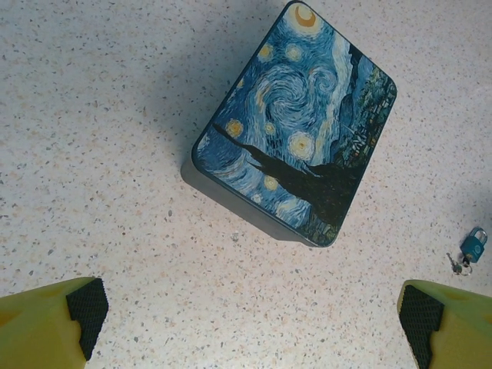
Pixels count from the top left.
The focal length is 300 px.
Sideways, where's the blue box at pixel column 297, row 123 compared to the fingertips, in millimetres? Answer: right by 36
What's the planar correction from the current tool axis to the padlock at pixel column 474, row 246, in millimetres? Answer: right by 285 and down by 168
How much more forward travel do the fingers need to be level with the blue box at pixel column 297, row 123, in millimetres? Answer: 162
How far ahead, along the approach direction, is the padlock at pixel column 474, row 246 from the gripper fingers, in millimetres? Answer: 237
